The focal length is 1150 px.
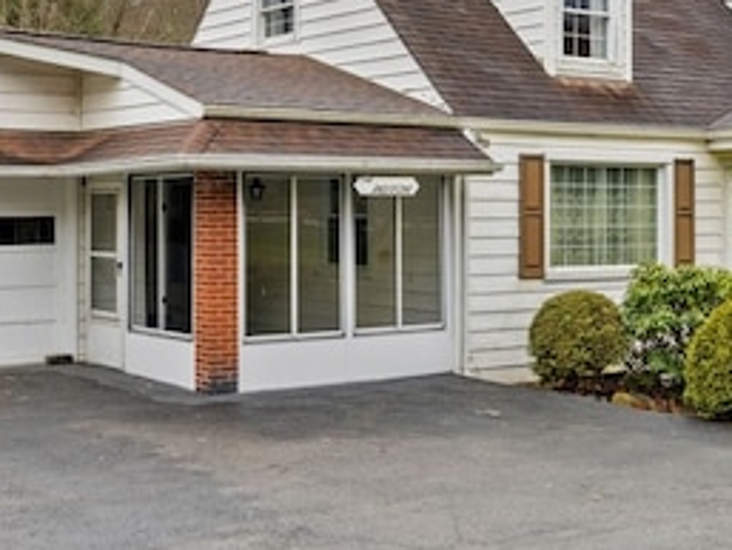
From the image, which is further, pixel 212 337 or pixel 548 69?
pixel 548 69

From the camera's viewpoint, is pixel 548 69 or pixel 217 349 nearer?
pixel 217 349

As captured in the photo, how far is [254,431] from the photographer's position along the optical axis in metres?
9.64

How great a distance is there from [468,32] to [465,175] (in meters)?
2.48

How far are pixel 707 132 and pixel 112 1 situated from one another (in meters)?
14.8

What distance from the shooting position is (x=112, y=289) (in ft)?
42.0

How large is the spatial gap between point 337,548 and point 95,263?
24.1 feet

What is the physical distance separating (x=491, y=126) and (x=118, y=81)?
13.8 feet

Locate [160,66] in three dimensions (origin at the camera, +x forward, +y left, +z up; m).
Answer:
(12.28, 2.25, 2.28)

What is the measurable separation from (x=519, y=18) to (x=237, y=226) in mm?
5536

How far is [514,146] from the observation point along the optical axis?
13335 mm

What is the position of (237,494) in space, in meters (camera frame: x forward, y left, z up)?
(7.64, 0.85, -1.42)

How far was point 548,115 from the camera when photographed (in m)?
13.6

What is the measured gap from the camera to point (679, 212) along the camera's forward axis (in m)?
14.8

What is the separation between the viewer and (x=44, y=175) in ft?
39.9

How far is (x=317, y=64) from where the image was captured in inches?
572

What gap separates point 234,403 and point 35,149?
3.90 metres

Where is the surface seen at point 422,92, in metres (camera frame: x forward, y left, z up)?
(13.12, -0.64, 2.09)

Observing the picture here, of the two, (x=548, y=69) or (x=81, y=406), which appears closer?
(x=81, y=406)

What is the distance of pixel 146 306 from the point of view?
1218cm

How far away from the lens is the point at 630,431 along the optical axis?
10.3 metres
